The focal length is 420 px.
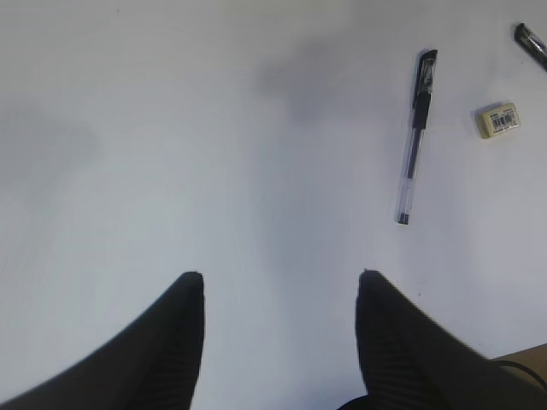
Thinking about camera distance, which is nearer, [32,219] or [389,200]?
[32,219]

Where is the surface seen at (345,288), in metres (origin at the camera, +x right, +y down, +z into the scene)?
(0.061, 0.083, 0.358)

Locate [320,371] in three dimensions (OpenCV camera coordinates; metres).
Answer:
(0.039, 0.151, 0.354)

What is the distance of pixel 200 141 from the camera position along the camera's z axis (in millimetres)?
339

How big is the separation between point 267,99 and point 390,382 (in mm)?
282

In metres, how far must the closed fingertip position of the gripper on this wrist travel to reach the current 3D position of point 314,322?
0.248

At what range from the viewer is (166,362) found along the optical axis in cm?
8.5

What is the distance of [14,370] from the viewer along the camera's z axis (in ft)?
1.043

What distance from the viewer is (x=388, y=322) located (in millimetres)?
91

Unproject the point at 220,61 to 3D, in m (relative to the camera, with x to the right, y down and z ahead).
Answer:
(-0.043, -0.105, 0.341)

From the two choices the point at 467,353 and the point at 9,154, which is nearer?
the point at 467,353

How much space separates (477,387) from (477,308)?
35.1 centimetres

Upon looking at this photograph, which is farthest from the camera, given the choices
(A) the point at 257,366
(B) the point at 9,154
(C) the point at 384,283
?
(A) the point at 257,366

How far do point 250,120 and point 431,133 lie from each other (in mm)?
159

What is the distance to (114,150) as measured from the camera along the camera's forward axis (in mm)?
328

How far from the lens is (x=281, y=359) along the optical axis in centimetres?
34.9

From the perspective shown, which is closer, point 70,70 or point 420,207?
point 70,70

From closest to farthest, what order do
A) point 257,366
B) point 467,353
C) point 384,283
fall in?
point 467,353, point 384,283, point 257,366

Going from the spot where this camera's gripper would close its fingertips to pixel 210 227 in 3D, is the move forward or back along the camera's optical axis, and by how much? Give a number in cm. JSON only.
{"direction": "forward", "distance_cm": 22.0}

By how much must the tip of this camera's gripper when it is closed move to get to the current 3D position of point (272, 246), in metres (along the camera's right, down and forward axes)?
(-0.004, 0.014, 0.228)

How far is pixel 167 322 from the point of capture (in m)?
0.089

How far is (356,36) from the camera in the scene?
359mm

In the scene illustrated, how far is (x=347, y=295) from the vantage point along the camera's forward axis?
14.09 inches

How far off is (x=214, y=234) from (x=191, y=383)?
9.33 inches

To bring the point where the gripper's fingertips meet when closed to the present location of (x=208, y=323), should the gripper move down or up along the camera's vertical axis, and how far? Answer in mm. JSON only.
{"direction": "down", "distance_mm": 75}

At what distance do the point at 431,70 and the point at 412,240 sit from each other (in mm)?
147

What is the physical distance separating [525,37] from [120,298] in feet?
1.350
